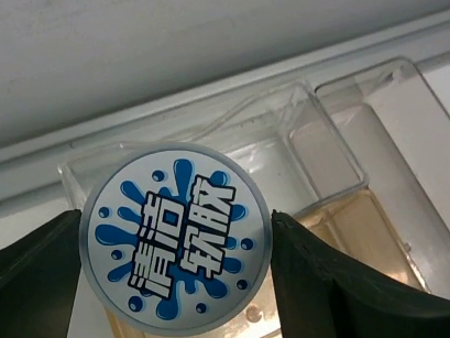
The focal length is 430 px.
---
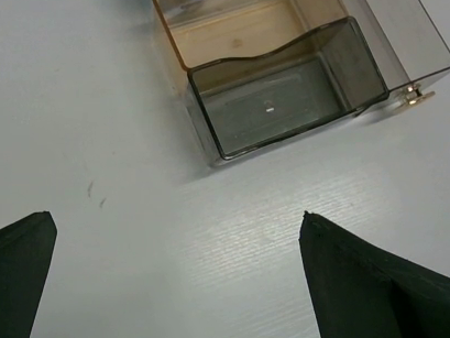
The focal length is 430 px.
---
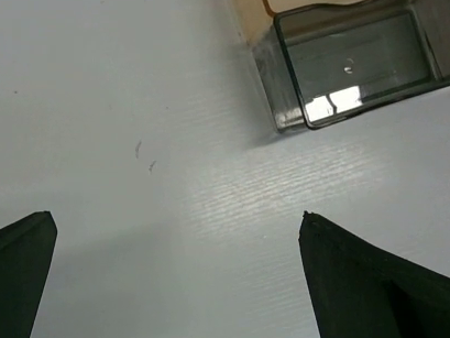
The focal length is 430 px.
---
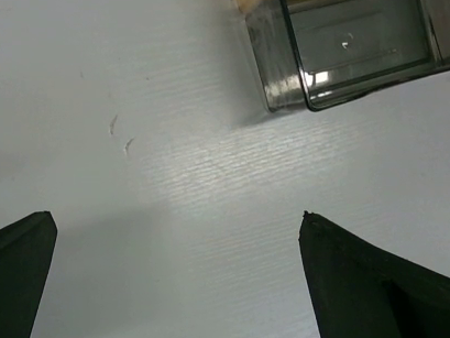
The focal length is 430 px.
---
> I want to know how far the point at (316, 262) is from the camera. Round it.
Estimated at 5 inches.
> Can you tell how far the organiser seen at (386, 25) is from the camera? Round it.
The depth is 14 inches.
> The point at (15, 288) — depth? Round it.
Close to 5 inches.
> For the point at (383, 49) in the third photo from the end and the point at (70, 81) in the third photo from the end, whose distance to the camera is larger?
Farther: the point at (383, 49) in the third photo from the end
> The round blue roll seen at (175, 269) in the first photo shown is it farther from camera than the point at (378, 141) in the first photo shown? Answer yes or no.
no
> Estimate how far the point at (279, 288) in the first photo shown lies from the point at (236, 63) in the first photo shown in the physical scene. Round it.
I get 11 inches.
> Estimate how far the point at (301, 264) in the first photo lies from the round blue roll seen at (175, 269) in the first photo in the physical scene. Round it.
It comes to 2 inches.
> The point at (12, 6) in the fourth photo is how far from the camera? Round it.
The depth is 11 inches.
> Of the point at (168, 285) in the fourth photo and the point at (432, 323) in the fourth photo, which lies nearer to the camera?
The point at (432, 323) in the fourth photo is nearer.
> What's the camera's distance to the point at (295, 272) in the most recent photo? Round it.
It's 13 inches away.
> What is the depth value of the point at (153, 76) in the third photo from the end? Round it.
About 16 inches from the camera.
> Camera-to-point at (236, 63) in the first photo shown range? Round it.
Depth: 15 inches.
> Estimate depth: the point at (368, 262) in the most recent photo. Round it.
Looks like 4 inches.
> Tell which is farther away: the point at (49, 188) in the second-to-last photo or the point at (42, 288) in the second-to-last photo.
The point at (49, 188) in the second-to-last photo is further.
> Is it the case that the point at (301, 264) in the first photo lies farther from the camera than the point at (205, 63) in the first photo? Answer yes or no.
no
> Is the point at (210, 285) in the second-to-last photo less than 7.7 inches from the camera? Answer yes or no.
no
